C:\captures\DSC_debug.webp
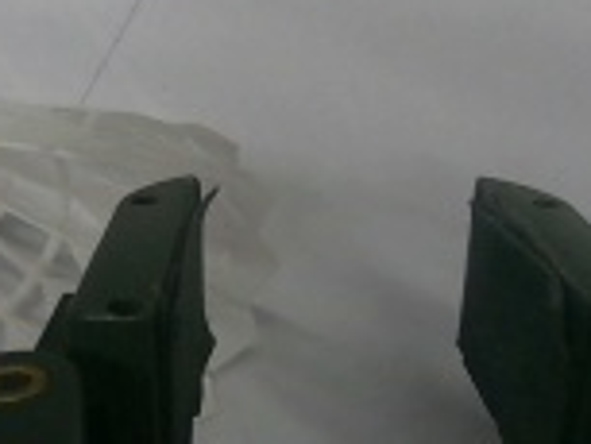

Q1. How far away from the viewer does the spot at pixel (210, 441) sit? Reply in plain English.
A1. It's about 11.9 cm away.

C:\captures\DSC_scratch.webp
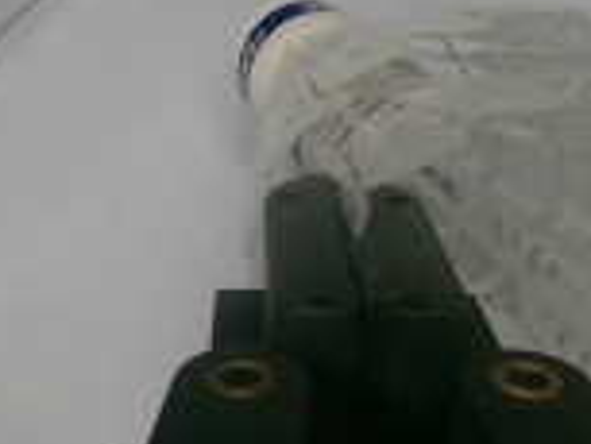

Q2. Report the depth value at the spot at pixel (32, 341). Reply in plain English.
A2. 17.1 cm.

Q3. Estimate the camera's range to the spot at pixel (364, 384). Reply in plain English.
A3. I'd say 8.2 cm.

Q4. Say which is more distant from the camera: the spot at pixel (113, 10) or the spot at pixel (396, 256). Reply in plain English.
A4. Looks like the spot at pixel (113, 10).

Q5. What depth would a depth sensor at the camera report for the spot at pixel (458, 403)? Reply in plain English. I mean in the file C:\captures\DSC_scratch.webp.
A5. 7.3 cm, roughly.

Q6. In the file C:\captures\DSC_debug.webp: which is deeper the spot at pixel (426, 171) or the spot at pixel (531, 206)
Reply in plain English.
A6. I'd go with the spot at pixel (426, 171).

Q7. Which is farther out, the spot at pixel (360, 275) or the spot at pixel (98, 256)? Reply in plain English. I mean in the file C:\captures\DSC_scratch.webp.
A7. The spot at pixel (98, 256), I'd say.

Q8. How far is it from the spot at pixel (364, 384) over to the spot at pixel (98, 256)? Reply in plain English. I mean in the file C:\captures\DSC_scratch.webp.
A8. Roughly 10.5 cm in a straight line.

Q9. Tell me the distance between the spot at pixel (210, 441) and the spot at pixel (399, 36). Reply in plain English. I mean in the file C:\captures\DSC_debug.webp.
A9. I get 7.0 cm.

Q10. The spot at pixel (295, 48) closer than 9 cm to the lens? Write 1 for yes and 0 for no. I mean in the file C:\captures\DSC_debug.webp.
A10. 0

